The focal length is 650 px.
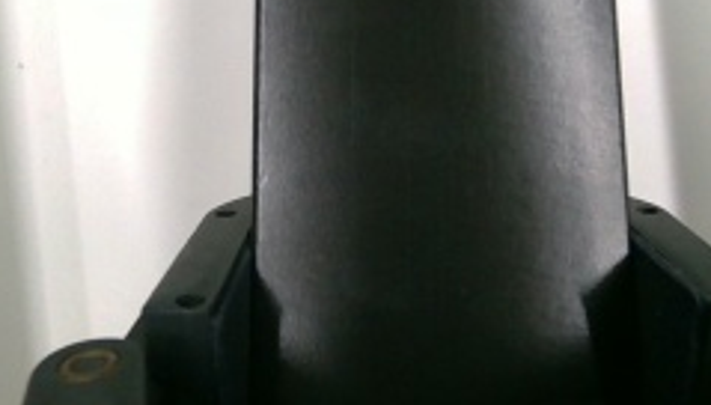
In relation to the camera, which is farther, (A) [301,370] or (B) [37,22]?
(B) [37,22]

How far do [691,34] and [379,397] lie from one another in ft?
0.430

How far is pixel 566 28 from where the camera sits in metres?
0.085

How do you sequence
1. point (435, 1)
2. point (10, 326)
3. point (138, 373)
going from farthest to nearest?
point (10, 326), point (435, 1), point (138, 373)

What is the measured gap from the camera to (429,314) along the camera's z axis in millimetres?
80

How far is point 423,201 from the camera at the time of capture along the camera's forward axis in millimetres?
82

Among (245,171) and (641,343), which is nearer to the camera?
(641,343)

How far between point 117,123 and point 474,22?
0.320 feet

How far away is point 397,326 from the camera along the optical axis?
8.0cm

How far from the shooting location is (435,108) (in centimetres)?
8.4

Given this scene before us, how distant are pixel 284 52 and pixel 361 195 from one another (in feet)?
0.071

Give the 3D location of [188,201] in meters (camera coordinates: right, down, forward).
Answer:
(-0.039, 0.000, 0.153)

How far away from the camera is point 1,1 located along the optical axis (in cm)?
14.9

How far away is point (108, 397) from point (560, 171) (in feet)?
0.192

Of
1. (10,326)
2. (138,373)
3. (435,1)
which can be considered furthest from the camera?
(10,326)

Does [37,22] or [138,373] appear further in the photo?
[37,22]

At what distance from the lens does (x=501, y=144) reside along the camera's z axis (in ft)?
0.273

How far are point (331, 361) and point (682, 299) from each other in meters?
0.041

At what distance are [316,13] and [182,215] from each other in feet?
0.266

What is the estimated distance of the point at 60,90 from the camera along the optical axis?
0.151 metres

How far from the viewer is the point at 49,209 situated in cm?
15.1

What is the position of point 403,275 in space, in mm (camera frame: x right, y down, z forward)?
(6, 9, 81)

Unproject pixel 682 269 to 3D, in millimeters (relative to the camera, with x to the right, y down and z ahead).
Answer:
(38, 8, 73)
